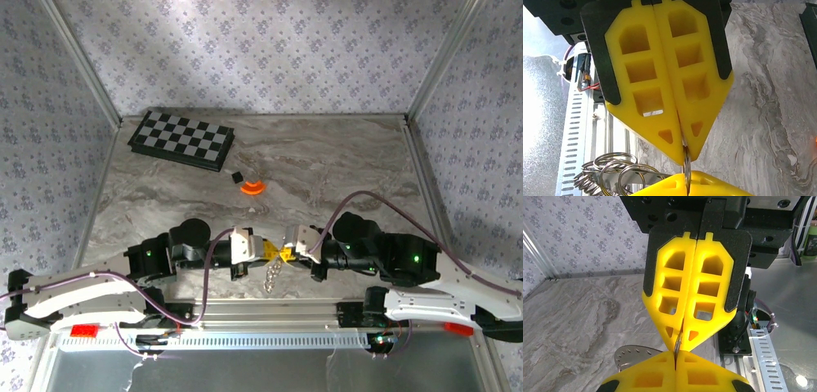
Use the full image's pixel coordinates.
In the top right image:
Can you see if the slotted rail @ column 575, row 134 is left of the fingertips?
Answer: yes
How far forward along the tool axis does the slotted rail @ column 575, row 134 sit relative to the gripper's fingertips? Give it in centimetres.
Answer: 26.7 cm
